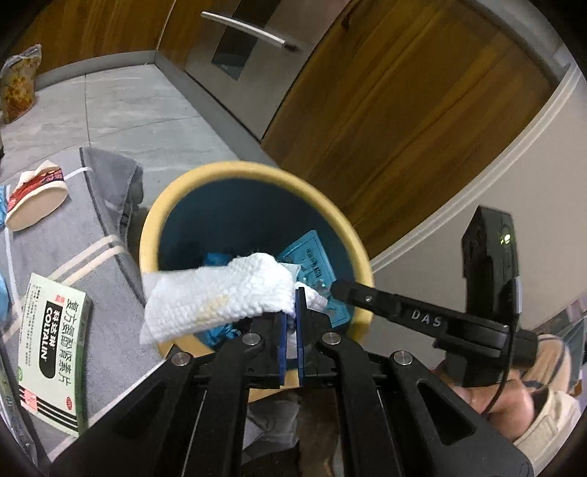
Does this frame include the steel appliance? True or false?
True

please estimate depth for the spot at pixel <371, 104>
[cm] Digits only.
37.2

Which one is closer to the lens, the spot at pixel <378, 292> or the spot at pixel <268, 317>, in this image?
spot at pixel <268, 317>

